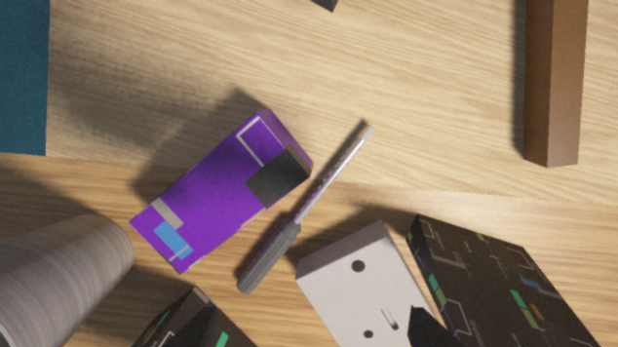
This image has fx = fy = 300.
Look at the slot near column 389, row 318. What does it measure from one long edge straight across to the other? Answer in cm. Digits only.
0.5
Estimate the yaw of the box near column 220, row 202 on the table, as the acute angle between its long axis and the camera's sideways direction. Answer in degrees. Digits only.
39
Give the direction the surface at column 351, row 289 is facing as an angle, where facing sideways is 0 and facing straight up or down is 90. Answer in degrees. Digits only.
90
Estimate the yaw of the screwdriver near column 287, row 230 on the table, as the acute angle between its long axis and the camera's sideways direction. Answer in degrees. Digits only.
54
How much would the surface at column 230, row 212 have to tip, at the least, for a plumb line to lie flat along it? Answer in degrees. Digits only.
90
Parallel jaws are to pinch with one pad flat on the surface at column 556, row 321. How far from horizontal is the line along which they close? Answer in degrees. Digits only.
11
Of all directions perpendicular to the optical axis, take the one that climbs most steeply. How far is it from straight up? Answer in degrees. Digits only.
74
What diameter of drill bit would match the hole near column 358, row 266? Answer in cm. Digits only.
0.9
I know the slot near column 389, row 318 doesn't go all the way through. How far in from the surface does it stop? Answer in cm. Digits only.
0.4
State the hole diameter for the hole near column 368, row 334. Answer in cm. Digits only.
0.7
